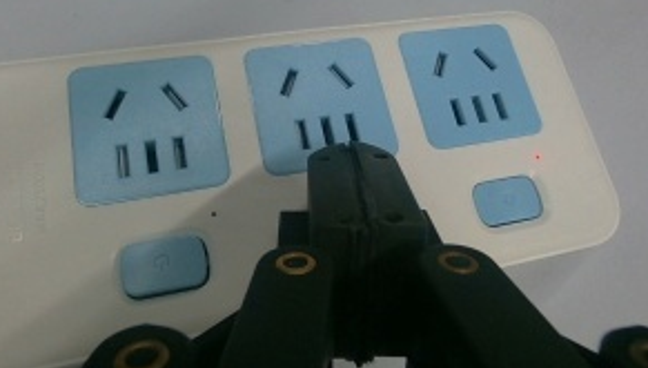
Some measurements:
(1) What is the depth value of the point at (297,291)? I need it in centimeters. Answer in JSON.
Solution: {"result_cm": 6.7}
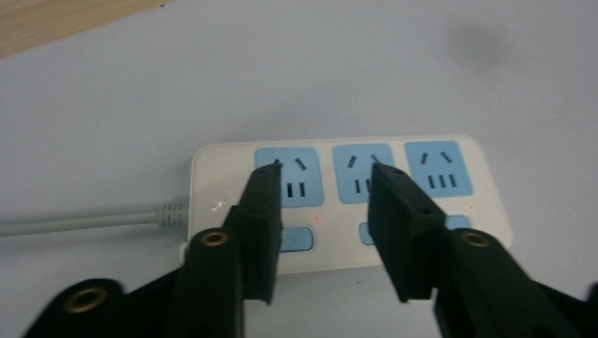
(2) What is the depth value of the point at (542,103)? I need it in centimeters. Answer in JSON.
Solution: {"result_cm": 23.8}
